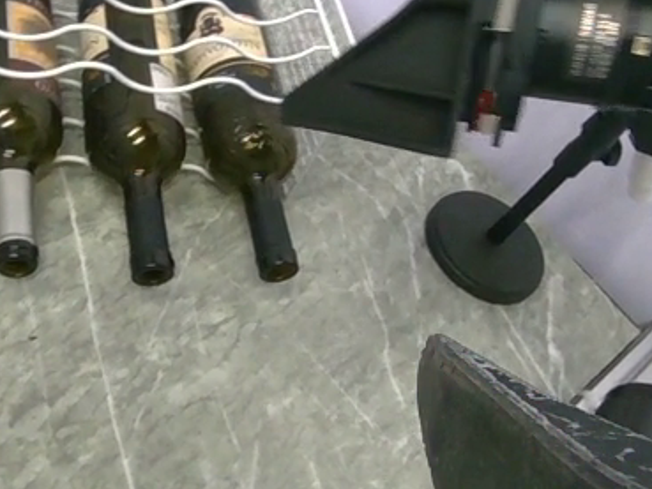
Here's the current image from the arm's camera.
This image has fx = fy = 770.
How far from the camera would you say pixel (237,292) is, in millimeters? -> 573 mm
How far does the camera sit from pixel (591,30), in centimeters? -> 32.1 cm
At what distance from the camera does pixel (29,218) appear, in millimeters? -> 469 mm
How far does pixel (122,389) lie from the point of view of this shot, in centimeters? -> 49.1 cm
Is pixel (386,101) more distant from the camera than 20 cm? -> yes
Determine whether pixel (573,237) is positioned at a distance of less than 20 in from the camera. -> no
